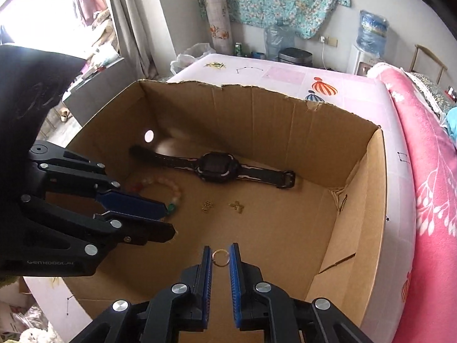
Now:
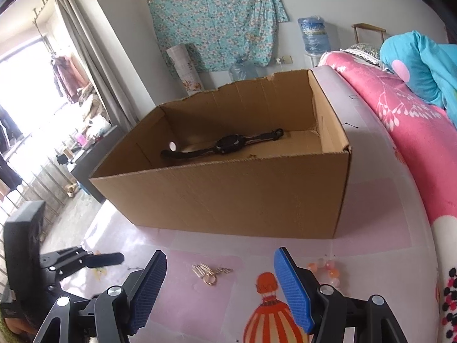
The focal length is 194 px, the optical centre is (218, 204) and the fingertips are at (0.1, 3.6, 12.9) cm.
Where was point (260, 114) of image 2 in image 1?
[275, 145]
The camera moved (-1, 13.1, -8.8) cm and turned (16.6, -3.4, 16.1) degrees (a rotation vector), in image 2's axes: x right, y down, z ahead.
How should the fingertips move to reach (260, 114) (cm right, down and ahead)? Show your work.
In image 1: (275, 145)
Lens distortion: too large to triangulate
Depth ≈ 30.0 cm
Right of the camera ≈ 7.0 cm
Down from the camera ≈ -15.4 cm
From the fingertips = (right, down, depth) − fingertips = (7.0, -15.4, 30.0) − (0.1, 3.6, 12.9) = (6.9, -19.0, 17.1) cm
Would the fingertips close on that exact spot? no
